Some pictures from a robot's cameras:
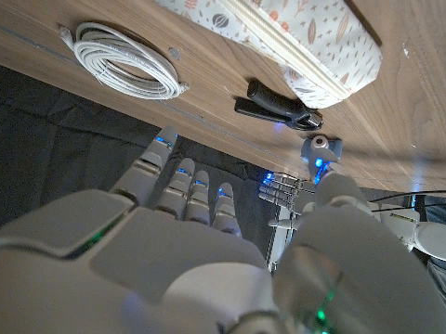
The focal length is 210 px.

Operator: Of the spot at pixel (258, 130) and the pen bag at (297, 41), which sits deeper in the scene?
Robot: the spot at pixel (258, 130)
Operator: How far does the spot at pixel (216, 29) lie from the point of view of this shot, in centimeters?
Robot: around 17.5 cm
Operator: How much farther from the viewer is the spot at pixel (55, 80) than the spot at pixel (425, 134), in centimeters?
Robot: around 22.1 cm
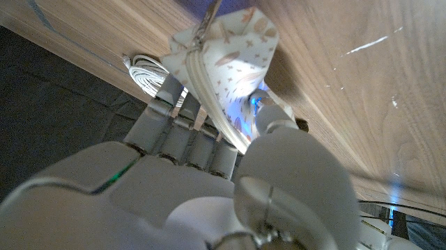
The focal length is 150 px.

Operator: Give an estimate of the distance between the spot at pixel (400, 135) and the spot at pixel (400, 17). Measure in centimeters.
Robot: around 19.6 cm
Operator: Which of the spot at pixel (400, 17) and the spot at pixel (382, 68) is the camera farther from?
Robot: the spot at pixel (382, 68)
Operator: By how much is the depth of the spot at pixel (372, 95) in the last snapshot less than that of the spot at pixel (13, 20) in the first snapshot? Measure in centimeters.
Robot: 15.0 cm
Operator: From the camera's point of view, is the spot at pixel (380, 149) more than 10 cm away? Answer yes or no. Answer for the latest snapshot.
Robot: yes
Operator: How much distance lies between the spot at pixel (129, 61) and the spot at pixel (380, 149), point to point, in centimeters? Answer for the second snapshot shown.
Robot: around 50.6 cm
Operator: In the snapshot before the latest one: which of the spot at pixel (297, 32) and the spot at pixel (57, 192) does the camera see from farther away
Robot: the spot at pixel (57, 192)
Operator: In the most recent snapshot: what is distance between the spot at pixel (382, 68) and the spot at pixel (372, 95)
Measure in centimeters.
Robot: around 4.4 cm
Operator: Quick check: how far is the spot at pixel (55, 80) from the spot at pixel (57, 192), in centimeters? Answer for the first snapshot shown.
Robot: around 34.3 cm
